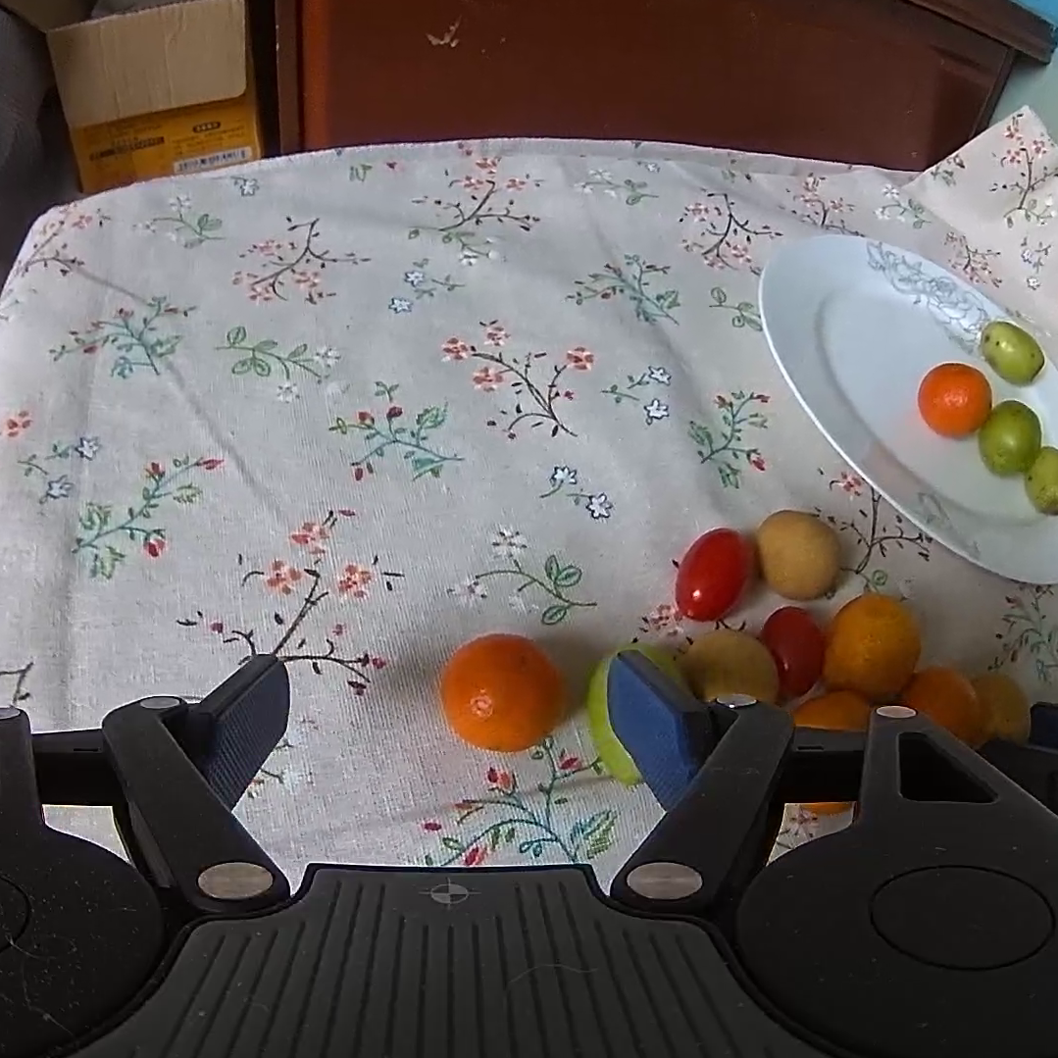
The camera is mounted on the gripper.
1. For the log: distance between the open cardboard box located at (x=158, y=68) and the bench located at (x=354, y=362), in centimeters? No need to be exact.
28 centimetres
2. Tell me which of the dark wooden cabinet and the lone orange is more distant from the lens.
the dark wooden cabinet
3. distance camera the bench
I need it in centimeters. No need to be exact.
26 centimetres
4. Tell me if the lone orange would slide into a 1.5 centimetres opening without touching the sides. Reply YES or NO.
NO
